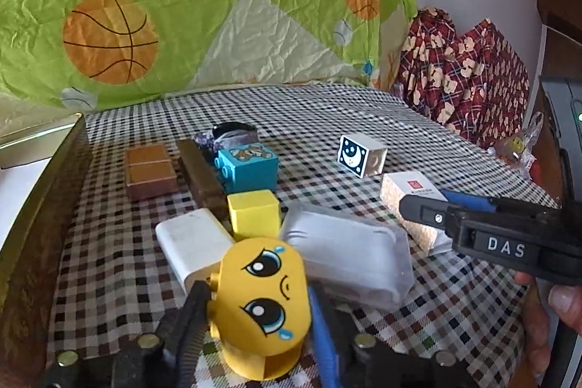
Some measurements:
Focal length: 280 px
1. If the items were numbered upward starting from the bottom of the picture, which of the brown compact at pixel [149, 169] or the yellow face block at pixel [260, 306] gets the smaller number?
the yellow face block
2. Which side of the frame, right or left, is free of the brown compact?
right
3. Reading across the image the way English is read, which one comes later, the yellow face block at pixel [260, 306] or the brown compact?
the yellow face block
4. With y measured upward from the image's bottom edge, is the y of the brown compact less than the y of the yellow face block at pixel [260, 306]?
no
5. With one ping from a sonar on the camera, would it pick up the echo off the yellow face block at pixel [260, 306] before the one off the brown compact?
yes
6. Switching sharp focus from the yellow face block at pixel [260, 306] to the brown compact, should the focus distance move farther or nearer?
farther
